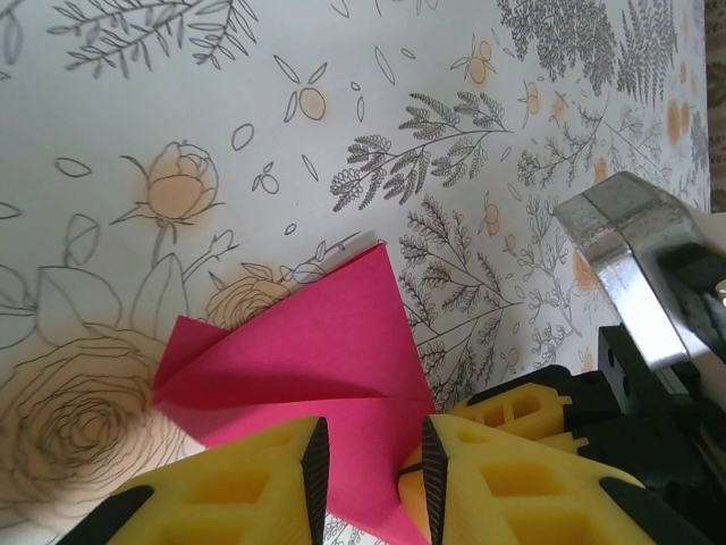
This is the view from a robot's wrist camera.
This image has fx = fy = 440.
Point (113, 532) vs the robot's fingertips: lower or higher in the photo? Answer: In the photo, point (113, 532) appears lower than the robot's fingertips.
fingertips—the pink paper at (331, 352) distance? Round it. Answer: 4 cm from the fingertips.
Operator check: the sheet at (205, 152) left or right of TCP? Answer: Should be left.
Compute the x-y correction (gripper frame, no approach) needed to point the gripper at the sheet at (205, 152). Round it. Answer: Move the gripper 4 cm left and 5 cm up.
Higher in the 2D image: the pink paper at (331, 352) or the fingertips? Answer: The pink paper at (331, 352) is higher in the 2D image.
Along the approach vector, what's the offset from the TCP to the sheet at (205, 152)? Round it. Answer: Around 4 cm forward.
